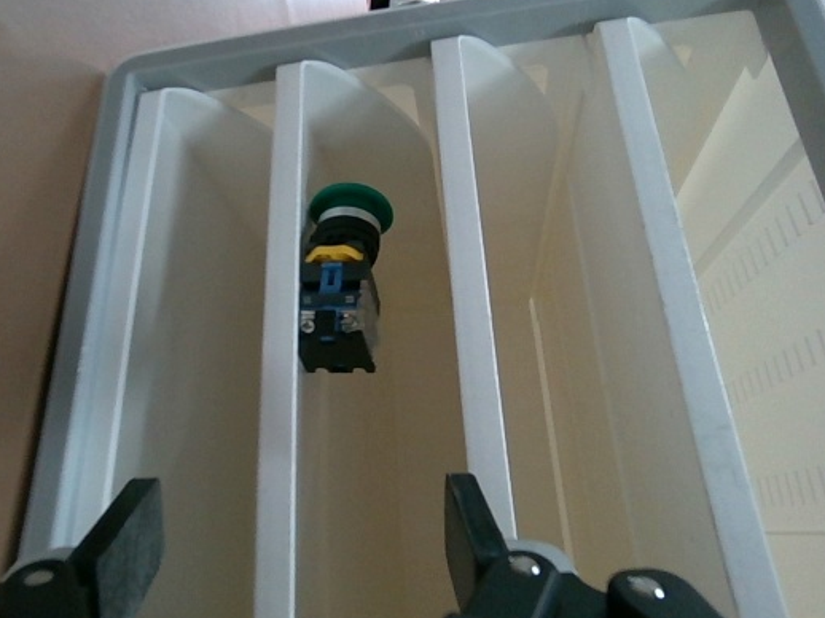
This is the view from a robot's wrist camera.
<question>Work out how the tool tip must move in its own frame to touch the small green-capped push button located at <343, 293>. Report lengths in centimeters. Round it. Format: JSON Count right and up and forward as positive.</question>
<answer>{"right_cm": 1, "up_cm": 5, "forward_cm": 7}</answer>
